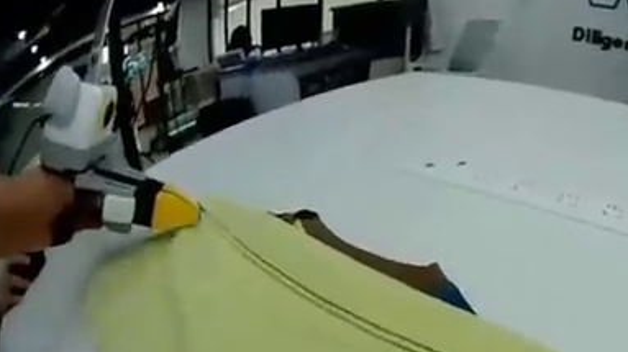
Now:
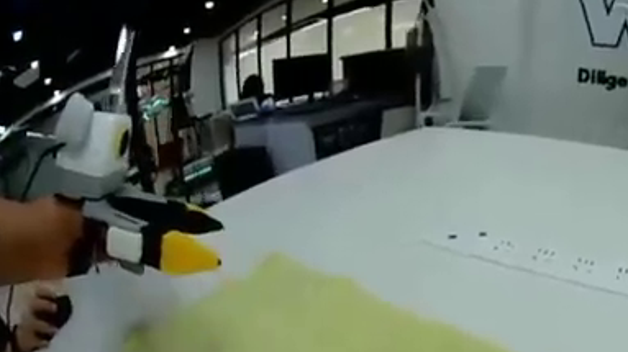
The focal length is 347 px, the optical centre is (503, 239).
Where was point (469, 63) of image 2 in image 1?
[462, 16]
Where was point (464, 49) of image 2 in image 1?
[458, 3]
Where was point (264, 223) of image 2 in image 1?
[242, 158]
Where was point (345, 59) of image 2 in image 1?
[335, 10]
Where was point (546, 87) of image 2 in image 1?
[540, 44]
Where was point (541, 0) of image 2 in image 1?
out of view
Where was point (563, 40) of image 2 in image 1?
out of view
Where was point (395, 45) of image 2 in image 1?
out of view
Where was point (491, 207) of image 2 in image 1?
[475, 141]
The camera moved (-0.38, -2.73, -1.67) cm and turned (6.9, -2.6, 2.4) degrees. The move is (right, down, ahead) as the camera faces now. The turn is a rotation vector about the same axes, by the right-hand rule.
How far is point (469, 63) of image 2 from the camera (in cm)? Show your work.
Match in image 1: (462, 16)
Lens distortion: too large to triangulate
Estimated depth ≈ 220.6 cm
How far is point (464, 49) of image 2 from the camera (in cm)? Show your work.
Match in image 1: (458, 3)
Lens distortion: too large to triangulate
Estimated depth ≈ 217.0 cm
